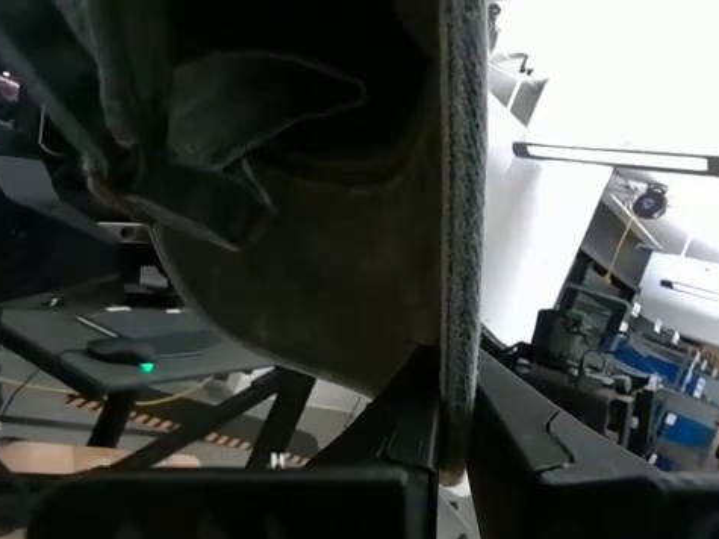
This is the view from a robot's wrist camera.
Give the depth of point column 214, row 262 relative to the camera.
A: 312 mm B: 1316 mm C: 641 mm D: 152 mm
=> D
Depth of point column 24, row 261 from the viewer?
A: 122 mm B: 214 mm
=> B
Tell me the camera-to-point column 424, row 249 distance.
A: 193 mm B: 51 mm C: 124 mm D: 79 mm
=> C
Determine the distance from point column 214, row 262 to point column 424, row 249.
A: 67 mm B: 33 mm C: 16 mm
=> A
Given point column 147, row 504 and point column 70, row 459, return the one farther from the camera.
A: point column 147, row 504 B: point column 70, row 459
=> B
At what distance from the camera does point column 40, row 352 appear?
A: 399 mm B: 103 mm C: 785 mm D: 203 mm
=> C
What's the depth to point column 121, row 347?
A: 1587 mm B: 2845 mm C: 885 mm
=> C
